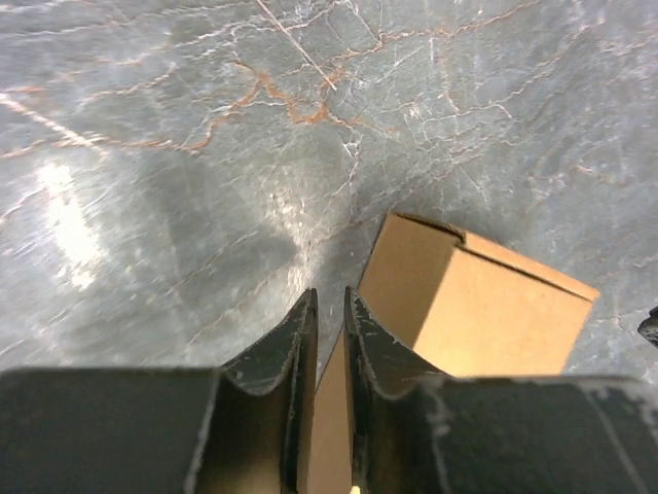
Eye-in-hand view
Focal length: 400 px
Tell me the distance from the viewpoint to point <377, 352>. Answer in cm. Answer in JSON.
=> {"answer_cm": 8.8}
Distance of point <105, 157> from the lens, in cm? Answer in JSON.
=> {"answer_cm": 13.8}
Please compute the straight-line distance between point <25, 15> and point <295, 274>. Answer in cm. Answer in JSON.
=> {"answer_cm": 12.5}
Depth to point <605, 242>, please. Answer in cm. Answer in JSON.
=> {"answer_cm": 25.9}
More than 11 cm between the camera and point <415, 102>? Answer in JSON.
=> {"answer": true}
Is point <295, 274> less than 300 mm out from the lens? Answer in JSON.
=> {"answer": true}
